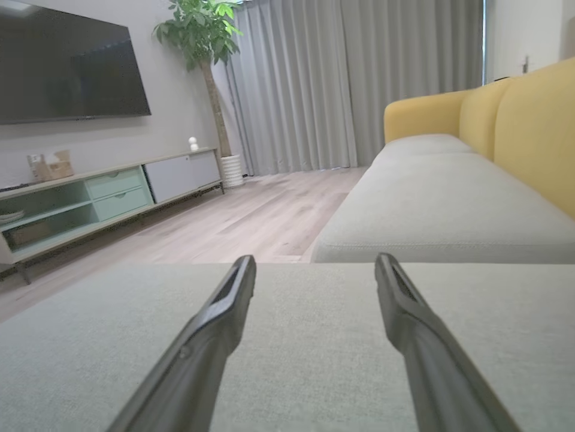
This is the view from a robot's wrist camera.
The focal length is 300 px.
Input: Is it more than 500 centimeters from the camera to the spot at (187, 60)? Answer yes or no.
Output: no
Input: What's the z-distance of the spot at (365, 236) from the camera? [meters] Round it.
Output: I'd say 0.63 meters.
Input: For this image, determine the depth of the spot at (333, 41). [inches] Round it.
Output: Around 134 inches.
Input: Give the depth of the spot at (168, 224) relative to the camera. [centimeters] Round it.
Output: Estimated at 244 centimeters.
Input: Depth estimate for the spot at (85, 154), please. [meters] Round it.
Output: It's 2.34 meters away.
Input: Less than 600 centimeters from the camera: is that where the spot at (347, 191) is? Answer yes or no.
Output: yes
